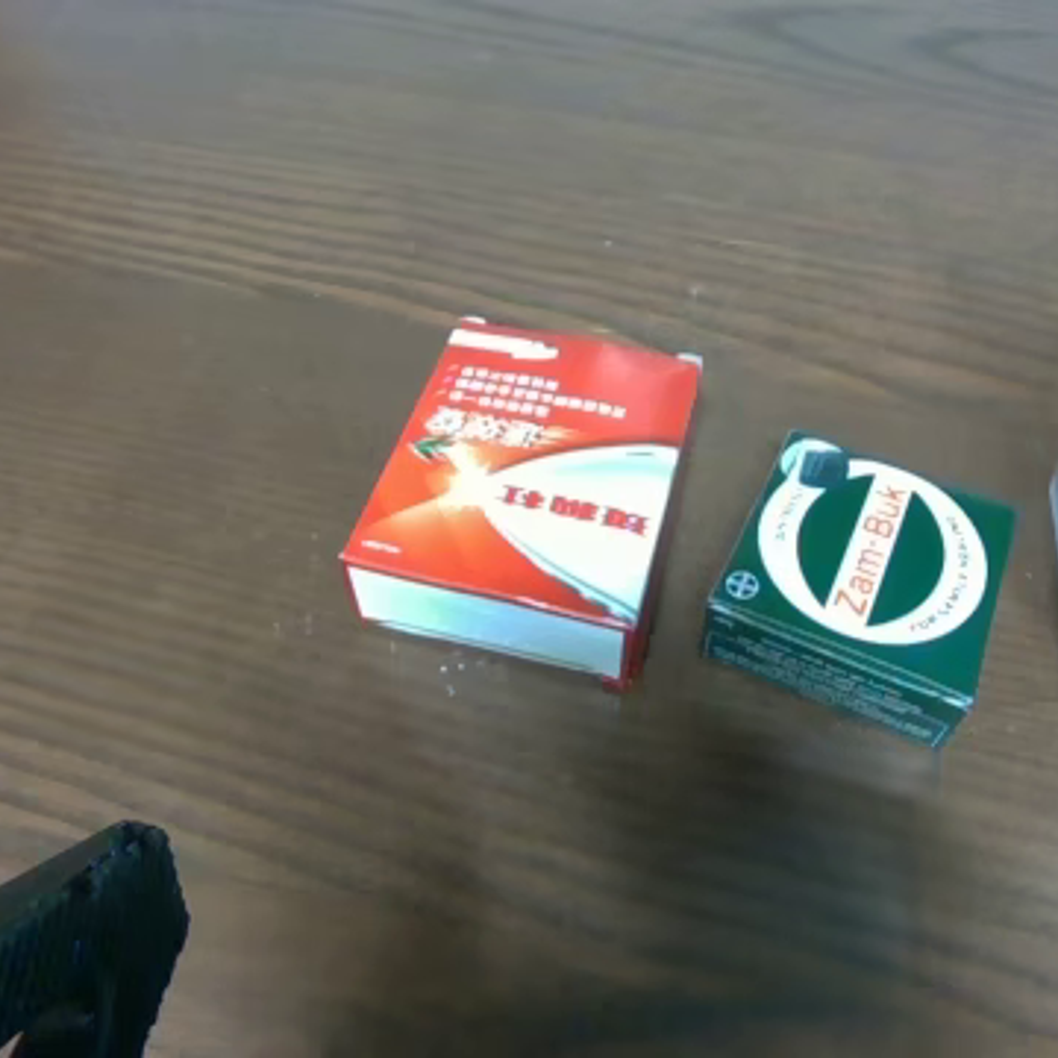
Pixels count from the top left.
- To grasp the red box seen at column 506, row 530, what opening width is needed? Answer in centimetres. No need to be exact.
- 7cm
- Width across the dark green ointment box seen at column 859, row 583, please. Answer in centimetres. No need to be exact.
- 6cm
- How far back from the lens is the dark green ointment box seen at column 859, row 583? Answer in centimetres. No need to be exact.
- 23cm
